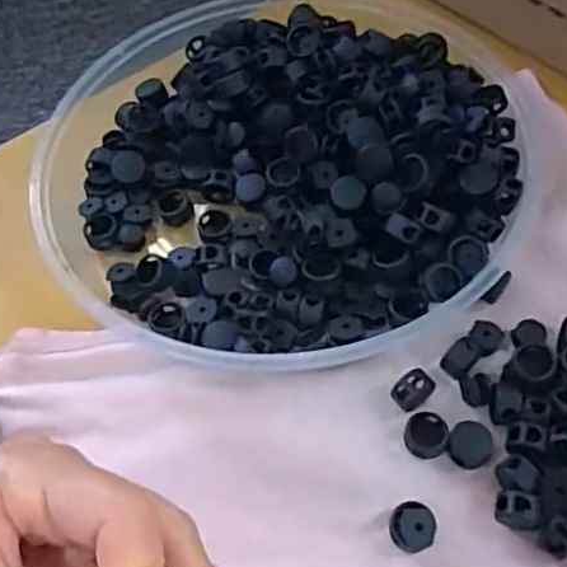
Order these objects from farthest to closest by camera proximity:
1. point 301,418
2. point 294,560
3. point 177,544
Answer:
1. point 301,418
2. point 294,560
3. point 177,544

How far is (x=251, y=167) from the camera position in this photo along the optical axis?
1.193 feet

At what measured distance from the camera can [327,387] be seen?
0.31 metres

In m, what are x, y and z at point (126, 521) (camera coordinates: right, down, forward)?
(-0.042, 0.064, 0.194)

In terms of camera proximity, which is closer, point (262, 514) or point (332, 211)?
point (262, 514)

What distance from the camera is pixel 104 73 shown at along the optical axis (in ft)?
1.27

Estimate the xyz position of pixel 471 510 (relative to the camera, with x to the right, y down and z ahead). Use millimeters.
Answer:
(73, 88, 284)

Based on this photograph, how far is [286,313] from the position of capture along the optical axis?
314 mm

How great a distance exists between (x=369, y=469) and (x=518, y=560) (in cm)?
6.4

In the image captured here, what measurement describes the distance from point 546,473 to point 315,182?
0.549ft

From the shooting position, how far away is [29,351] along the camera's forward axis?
32.0 centimetres

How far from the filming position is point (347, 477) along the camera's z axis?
0.29 m

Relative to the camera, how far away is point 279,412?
310mm

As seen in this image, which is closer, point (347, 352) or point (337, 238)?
point (347, 352)

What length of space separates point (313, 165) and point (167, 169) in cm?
7.7

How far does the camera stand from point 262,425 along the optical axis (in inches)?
12.09

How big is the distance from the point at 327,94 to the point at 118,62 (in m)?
0.12

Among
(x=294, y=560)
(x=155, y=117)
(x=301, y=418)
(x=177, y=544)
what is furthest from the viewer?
(x=155, y=117)

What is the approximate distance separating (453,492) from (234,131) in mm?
202

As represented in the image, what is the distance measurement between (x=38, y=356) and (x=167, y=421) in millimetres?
66

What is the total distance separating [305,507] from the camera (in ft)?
0.94

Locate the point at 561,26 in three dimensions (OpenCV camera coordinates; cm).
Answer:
(14.3, -13.3, 37.1)

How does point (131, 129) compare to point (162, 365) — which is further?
point (131, 129)
